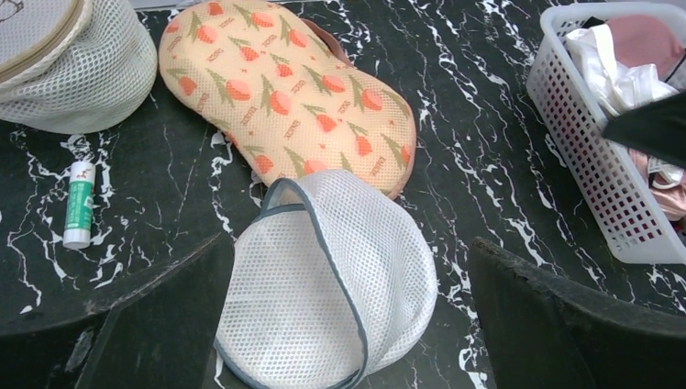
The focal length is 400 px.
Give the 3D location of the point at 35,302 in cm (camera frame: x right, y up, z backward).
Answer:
(-26.0, -9.1, -33.7)

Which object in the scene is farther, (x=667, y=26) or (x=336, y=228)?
(x=667, y=26)

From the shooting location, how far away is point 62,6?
0.341m

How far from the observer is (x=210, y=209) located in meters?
0.400

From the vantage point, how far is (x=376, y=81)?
0.438 m

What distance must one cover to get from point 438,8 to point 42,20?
0.497 meters

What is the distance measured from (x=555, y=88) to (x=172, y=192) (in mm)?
459

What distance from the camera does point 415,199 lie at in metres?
0.449

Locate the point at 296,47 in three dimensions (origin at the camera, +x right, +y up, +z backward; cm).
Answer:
(-5.2, 16.8, -45.4)

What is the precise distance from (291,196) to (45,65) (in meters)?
0.226

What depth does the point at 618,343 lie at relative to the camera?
2.45 inches

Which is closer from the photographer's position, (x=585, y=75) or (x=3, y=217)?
(x=3, y=217)

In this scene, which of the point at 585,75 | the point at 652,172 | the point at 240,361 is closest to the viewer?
the point at 240,361

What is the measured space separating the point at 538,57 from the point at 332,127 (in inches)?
11.88

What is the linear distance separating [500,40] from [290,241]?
464mm

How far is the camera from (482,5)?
626mm

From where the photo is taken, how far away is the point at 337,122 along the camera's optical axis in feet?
1.337

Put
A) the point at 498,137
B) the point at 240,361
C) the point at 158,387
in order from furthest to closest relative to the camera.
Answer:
the point at 498,137 > the point at 240,361 > the point at 158,387

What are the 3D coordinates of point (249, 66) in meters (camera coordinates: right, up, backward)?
(-0.099, 0.136, -0.425)

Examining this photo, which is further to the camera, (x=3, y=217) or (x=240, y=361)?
(x=3, y=217)

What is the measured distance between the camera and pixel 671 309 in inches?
17.73

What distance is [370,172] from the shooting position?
0.402 m

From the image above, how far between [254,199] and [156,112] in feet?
0.486
